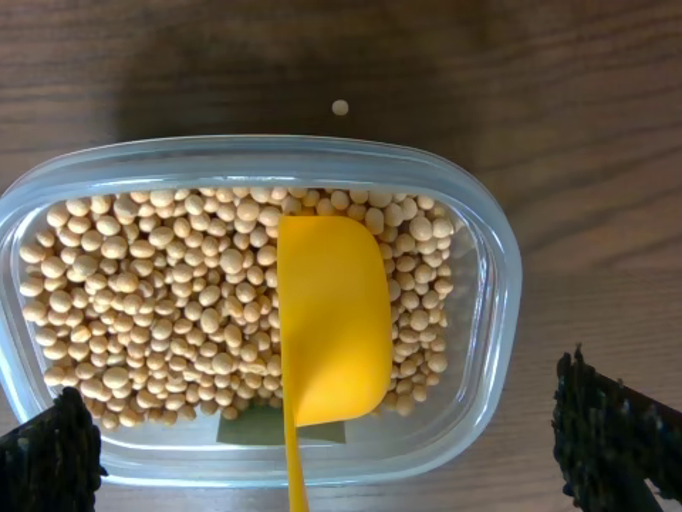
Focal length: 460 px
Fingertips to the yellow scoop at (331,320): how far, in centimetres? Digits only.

4.1

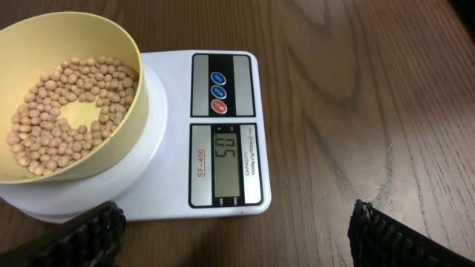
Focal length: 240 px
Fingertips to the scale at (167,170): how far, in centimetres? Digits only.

10.5

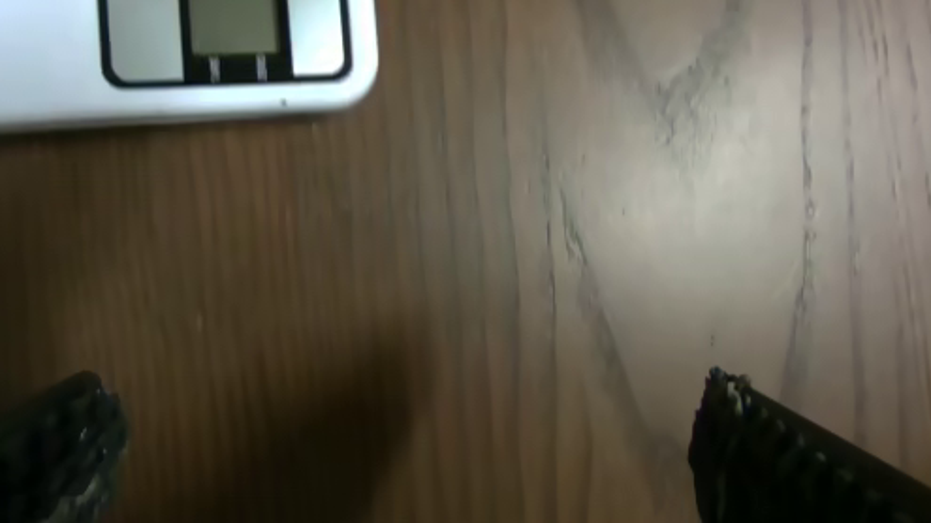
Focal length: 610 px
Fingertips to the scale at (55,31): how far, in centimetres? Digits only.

11.3

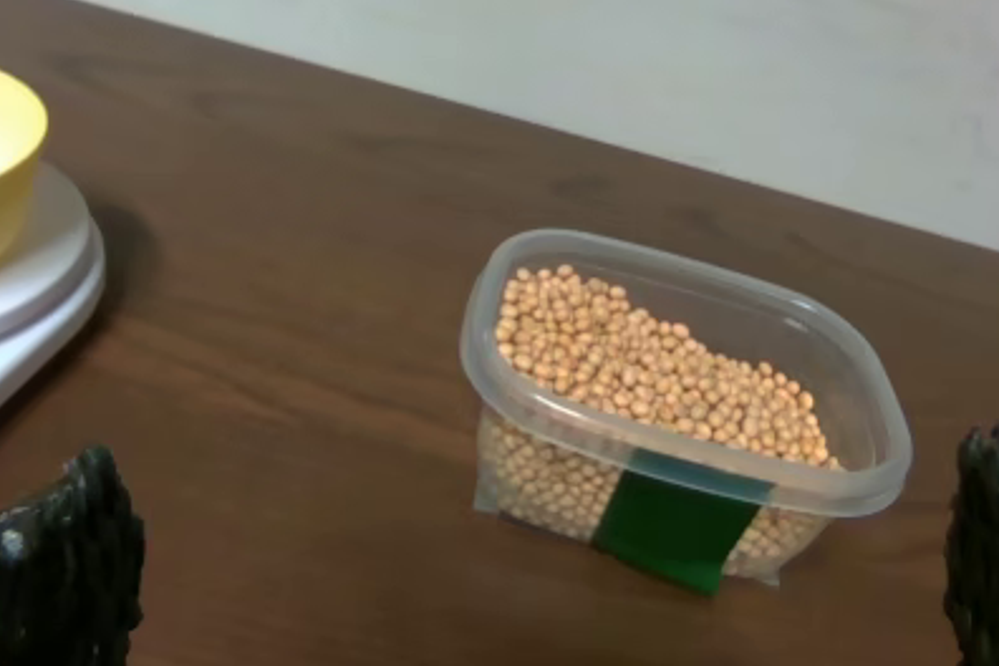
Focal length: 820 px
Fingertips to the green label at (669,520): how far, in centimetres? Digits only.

19.8

